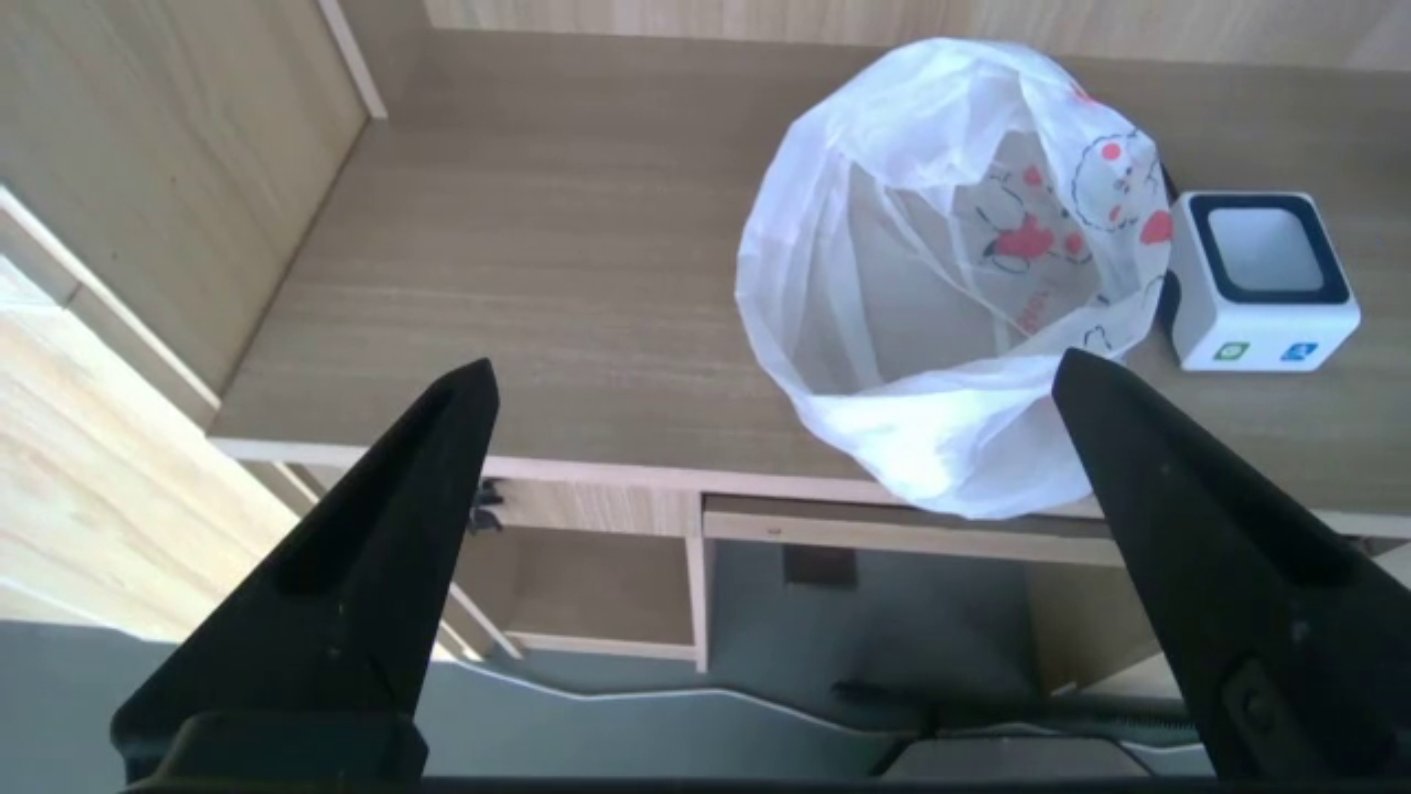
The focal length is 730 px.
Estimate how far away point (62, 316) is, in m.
0.374
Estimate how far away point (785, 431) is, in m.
0.456
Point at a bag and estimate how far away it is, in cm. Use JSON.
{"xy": [968, 263], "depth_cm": 53.0}
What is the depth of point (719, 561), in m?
1.126
